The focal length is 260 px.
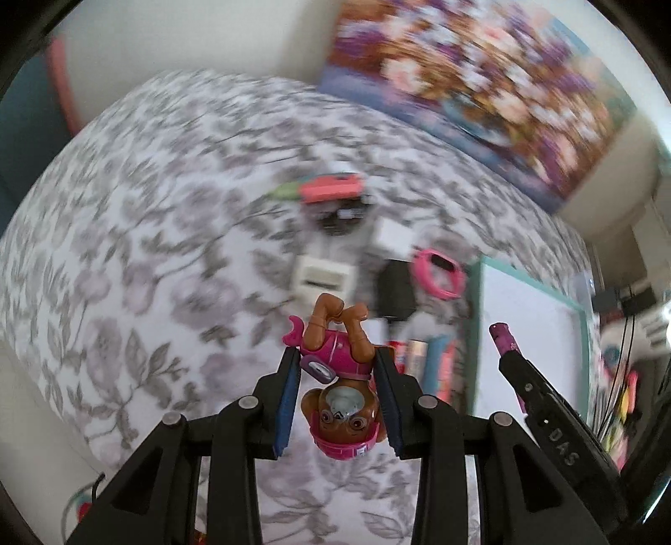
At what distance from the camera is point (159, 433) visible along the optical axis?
0.05 metres

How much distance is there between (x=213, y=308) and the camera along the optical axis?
0.721 ft

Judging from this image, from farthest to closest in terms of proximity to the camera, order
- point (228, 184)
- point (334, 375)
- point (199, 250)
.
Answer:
1. point (228, 184)
2. point (199, 250)
3. point (334, 375)

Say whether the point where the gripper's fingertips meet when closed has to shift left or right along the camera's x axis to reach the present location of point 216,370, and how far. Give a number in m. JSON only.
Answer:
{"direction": "left", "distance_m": 0.102}

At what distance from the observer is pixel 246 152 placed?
0.30 m

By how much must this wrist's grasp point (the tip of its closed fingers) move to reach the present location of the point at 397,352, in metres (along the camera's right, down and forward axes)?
(0.057, 0.023, 0.090)

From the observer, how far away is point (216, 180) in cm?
27.3

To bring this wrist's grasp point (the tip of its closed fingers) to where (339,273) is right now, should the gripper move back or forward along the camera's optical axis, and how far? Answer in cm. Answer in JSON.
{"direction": "forward", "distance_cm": 9.7}

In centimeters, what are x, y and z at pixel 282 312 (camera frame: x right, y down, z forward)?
(-4.7, 2.2, 23.2)

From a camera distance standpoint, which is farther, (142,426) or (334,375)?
(142,426)

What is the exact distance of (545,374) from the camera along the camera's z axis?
260 millimetres

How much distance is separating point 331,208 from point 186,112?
13.49 inches

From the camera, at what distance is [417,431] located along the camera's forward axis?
6.6cm

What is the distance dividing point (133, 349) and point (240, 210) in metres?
0.19

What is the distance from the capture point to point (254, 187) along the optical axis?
279 millimetres

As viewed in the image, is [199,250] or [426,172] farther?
[426,172]

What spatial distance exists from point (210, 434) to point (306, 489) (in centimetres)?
17.1

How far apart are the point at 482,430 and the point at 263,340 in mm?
191

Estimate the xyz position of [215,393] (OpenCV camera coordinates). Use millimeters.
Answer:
(-102, 91, 192)

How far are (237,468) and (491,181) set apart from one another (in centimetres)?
53.5

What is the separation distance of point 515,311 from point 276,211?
0.33 metres

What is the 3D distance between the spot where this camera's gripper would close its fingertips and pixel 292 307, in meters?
0.11

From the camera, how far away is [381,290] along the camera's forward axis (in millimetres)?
239

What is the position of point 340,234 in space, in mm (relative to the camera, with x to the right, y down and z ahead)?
(7, -55, 263)

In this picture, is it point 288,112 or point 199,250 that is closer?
point 199,250

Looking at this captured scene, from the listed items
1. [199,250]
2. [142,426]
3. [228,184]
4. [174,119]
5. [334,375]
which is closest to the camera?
[334,375]

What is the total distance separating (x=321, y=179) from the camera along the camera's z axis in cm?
27.5
